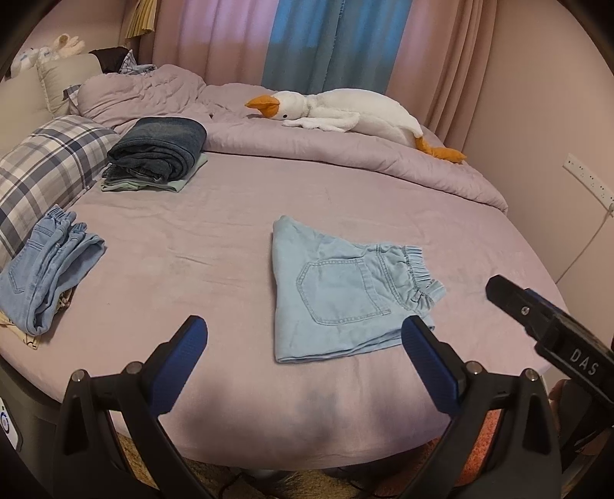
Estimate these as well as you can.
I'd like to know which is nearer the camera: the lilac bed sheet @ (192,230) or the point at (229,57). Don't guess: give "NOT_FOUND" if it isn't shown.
The lilac bed sheet @ (192,230)
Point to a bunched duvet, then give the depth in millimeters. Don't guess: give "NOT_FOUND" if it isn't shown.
(307,142), 631 mm
